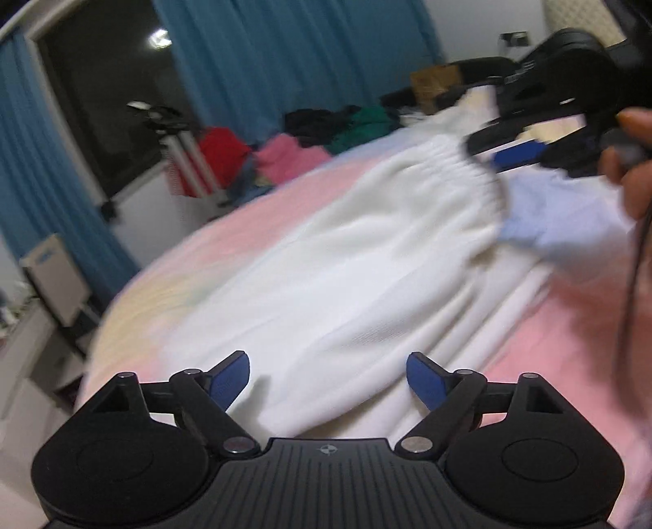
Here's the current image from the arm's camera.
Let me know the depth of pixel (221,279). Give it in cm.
About 47.0 cm.

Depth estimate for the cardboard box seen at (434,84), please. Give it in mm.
Roughly 1423 mm.

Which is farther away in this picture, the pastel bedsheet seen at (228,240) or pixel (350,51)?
Pixel (350,51), I'd say.

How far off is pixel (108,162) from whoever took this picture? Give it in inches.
Close to 57.1 in.

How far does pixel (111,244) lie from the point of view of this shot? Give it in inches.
About 59.2 in from the camera.

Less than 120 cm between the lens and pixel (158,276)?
Yes

